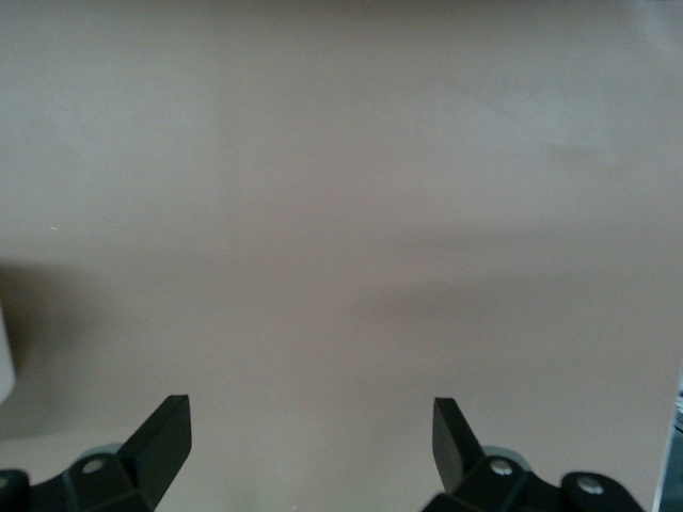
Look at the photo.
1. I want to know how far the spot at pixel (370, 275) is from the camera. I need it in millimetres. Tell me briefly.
In this image, the depth of the spot at pixel (370, 275) is roughly 608 mm.
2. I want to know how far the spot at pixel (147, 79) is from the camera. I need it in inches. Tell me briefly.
The camera is separated from the spot at pixel (147, 79) by 20.1 in.
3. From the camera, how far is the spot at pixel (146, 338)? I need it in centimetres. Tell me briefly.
From the viewpoint of this photo, the spot at pixel (146, 338) is 59.0 cm away.
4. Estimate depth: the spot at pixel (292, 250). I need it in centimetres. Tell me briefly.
The z-distance from the camera to the spot at pixel (292, 250) is 58.5 cm.
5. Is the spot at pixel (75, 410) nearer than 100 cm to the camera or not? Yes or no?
yes
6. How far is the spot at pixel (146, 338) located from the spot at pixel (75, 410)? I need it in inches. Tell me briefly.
The distance from the spot at pixel (146, 338) to the spot at pixel (75, 410) is 6.2 in.
